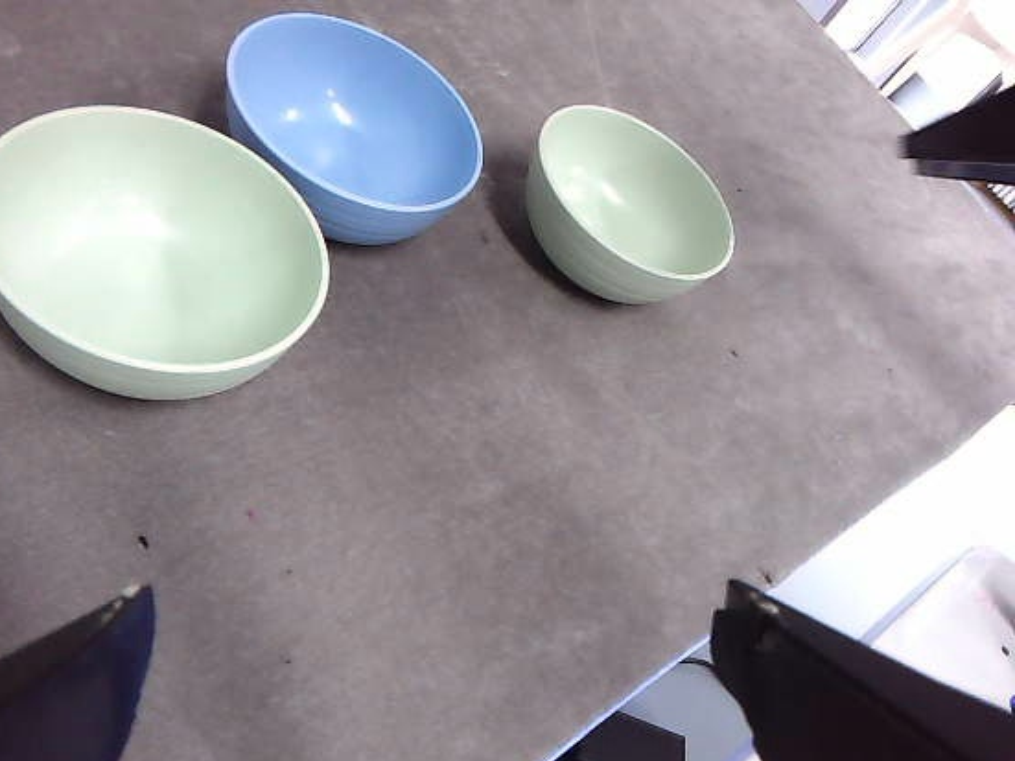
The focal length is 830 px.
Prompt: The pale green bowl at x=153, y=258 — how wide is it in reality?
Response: It measures about 0.138 metres.

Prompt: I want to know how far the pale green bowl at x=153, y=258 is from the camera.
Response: The pale green bowl at x=153, y=258 sits about 0.386 metres away.

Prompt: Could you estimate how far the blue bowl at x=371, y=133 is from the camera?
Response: 0.492 metres, roughly.

